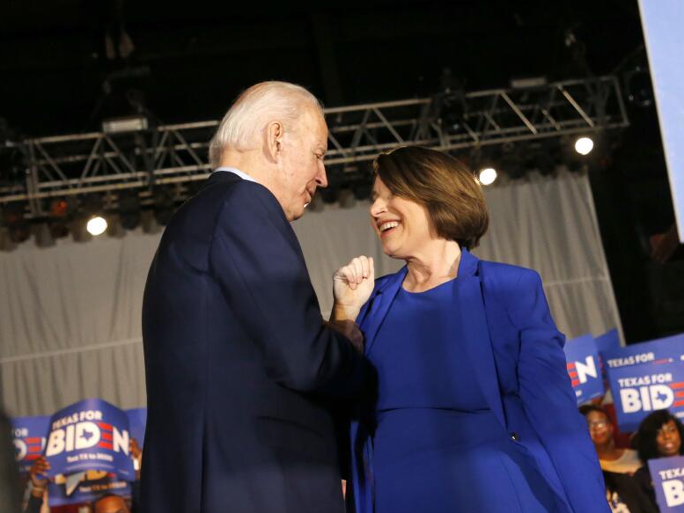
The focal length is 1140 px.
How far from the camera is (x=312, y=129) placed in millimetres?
2165

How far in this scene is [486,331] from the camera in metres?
2.11

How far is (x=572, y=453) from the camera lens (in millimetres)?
2003

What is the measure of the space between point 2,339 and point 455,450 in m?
7.89

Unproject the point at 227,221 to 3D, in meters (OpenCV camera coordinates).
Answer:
(-0.19, -0.06, 1.96)

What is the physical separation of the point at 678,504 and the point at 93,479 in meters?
3.48

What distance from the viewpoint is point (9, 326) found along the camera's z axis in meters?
9.45

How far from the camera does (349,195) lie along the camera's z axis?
9.82 metres

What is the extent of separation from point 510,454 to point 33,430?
18.7ft

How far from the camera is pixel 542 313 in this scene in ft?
6.97

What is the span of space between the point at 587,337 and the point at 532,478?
17.8 ft

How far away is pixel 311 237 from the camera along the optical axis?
9.66 m

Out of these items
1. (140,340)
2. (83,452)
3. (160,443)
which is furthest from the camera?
(140,340)

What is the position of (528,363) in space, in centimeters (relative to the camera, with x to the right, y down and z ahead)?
(34, 20, 208)

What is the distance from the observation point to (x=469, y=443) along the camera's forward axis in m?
2.00

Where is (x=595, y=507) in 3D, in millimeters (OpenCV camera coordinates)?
(443, 439, 1963)

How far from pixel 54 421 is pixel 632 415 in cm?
352

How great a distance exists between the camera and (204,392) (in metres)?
1.86

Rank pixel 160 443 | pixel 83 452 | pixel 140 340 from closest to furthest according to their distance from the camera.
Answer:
pixel 160 443 < pixel 83 452 < pixel 140 340

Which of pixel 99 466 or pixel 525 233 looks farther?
pixel 525 233

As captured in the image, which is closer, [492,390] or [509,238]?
[492,390]

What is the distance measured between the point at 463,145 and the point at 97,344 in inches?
133

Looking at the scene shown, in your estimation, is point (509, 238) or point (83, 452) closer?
point (83, 452)
